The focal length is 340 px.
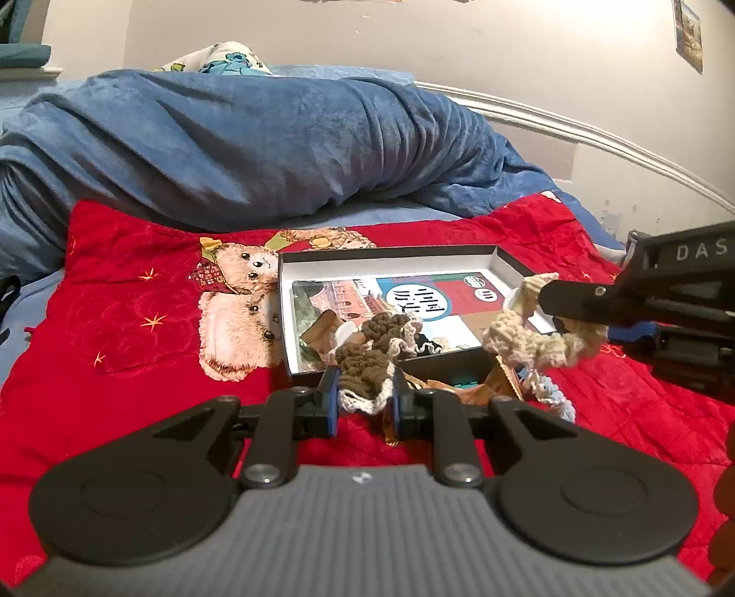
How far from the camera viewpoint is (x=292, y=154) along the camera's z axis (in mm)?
539

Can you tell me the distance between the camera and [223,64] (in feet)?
2.26

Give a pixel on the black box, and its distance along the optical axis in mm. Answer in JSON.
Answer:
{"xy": [459, 367], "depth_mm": 275}

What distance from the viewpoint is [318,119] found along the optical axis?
0.54 m

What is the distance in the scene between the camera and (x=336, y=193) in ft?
2.12

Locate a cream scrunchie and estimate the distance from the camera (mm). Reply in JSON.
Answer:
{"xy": [533, 340], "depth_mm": 148}

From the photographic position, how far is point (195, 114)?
0.46 metres

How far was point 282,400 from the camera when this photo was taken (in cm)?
9.5

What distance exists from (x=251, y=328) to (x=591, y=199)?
151.8 centimetres

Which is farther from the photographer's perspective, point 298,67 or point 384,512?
point 298,67

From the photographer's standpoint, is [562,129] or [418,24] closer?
[418,24]

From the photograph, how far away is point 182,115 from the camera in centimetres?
44.6

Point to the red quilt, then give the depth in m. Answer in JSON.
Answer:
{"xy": [137, 331], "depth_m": 0.295}

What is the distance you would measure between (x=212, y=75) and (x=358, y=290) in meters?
0.48

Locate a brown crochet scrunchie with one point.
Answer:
[367, 362]

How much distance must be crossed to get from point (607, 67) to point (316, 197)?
1.44m

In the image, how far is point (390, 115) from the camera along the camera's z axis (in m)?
0.61

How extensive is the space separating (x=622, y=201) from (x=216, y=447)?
1.79 m

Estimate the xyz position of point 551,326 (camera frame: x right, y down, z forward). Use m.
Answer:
(0.231, 0.042, 0.373)

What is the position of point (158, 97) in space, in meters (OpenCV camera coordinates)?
(-0.341, -0.325, 0.426)

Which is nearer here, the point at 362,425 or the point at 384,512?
the point at 384,512
